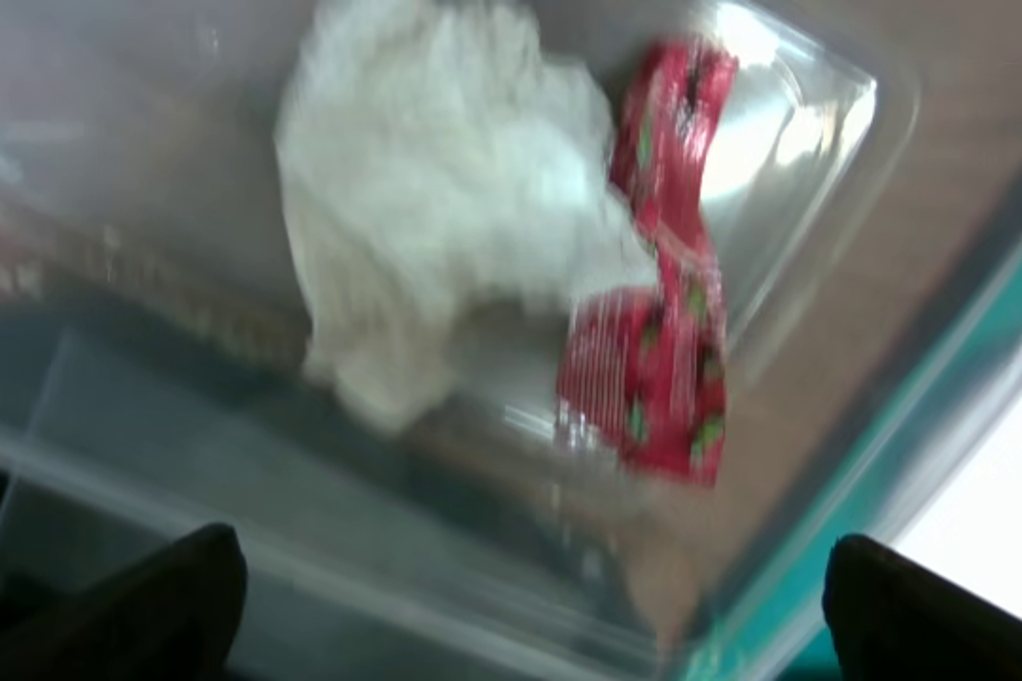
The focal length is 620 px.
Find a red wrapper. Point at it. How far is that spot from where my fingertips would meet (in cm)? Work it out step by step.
Where the fingertips would meet: at (530, 560), depth: about 9.5 cm
Red wrapper: at (642, 366), depth: about 19.4 cm
Forward = object depth - fingertip depth = 19.4 - 9.5 = 9.9 cm
Right of the fingertips: about 3.4 cm
Down from the fingertips: about -2.6 cm
Distance = sqrt(forward^2 + right^2 + down^2) = sqrt(9.9^2 + 3.4^2 + (-2.6)^2) = 10.8 cm
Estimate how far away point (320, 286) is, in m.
0.187
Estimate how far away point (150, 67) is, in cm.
20.3
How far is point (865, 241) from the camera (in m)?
0.216
